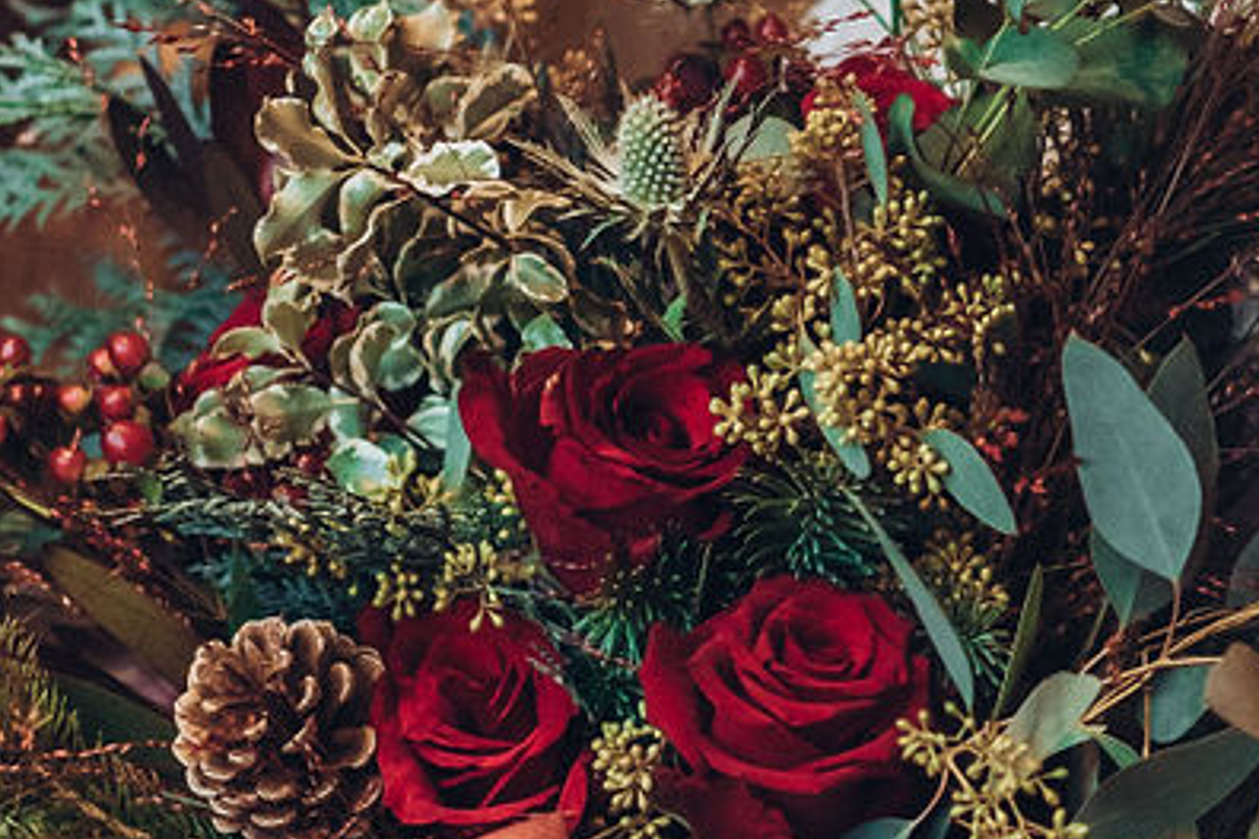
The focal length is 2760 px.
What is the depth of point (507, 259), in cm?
57.7
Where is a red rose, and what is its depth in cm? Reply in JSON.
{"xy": [786, 716], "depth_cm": 53.6}
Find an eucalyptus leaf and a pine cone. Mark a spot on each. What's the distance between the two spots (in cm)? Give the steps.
Eucalyptus leaf: pixel (1130, 462), depth ≈ 52.8 cm
Pine cone: pixel (281, 735), depth ≈ 56.6 cm
Difference across the image ≈ 17.8 cm
Depth difference = 56.6 − 52.8 = 3.8 cm
Distance = √(difference across the image² + depth difference²) = √(17.8² + 3.8²) = 18.2 cm
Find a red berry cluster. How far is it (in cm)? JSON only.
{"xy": [52, 414], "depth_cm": 61.7}
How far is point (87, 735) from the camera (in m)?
0.602
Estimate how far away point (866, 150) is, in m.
0.570
